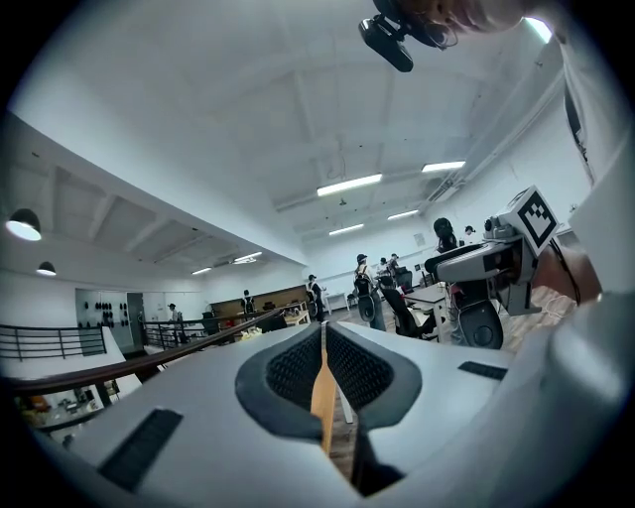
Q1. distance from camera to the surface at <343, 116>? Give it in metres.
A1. Estimated at 1.948 m.

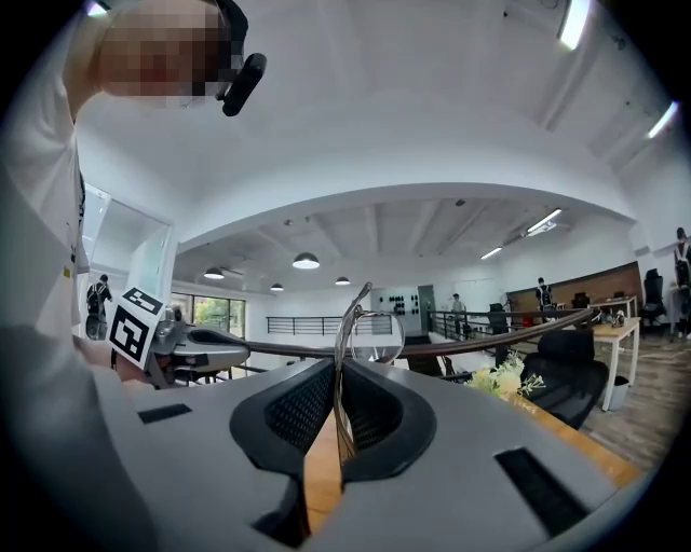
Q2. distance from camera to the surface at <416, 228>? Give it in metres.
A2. Estimated at 4.652 m.

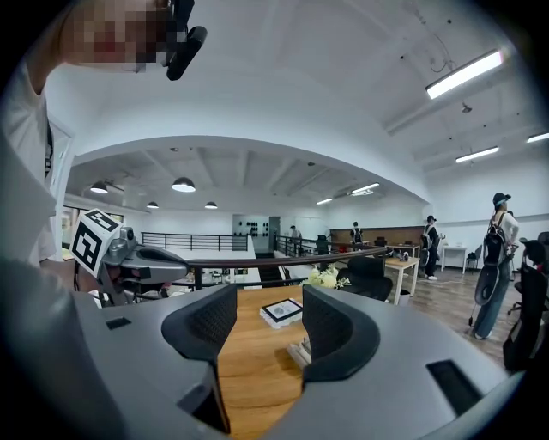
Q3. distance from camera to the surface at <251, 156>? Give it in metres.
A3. Estimated at 3.972 m.

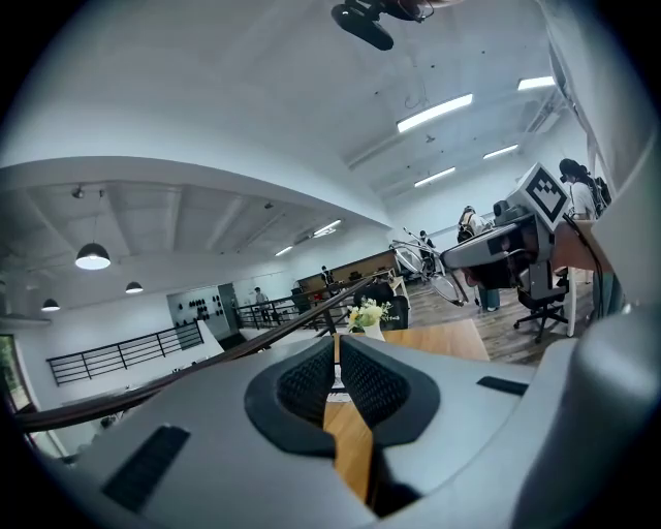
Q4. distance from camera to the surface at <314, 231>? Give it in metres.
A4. Estimated at 6.452 m.

